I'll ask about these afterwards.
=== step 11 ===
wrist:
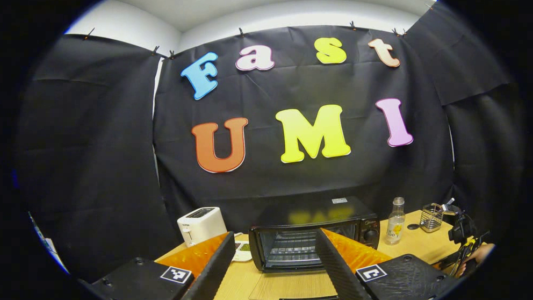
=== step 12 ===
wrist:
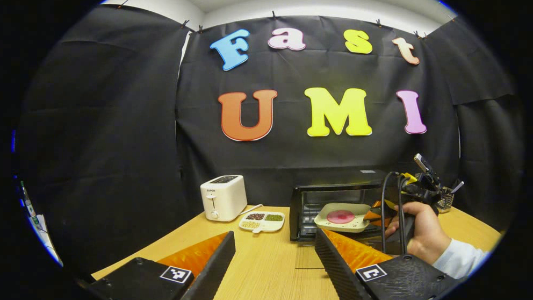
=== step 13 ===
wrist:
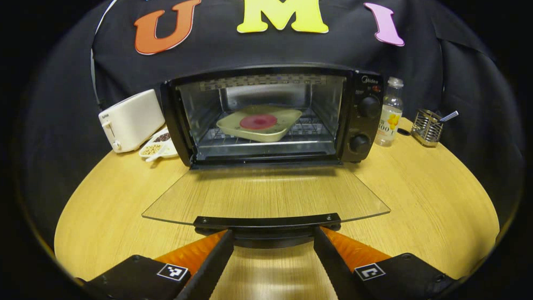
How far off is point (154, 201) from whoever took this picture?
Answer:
Roughly 25.6 cm.
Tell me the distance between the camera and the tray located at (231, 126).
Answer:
Roughly 34.4 cm.
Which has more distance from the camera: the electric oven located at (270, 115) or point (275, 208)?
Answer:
The electric oven located at (270, 115).
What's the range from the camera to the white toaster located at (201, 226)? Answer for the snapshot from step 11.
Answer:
Roughly 54.7 cm.
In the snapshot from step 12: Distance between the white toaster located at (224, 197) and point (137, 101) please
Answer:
Roughly 65.9 cm.
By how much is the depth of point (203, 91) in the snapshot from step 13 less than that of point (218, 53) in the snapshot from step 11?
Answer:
60.4 cm.
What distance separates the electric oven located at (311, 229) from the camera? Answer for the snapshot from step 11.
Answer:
Roughly 36.3 cm.
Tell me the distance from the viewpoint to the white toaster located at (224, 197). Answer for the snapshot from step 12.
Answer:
Roughly 57.7 cm.
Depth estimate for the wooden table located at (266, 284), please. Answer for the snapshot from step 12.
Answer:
Roughly 25.8 cm.
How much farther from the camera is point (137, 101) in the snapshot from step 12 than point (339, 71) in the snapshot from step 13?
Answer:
41.5 cm.
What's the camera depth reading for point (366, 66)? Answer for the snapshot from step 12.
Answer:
Roughly 78.2 cm.
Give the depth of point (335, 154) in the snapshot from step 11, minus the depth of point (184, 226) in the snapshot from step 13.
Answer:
56.4 cm.
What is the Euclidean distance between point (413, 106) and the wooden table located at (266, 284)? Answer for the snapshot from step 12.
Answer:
Roughly 110.3 cm.
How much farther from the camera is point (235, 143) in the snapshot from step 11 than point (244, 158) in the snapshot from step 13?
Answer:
56.2 cm.
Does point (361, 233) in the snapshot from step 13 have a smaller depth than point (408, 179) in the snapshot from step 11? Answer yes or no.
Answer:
Yes.
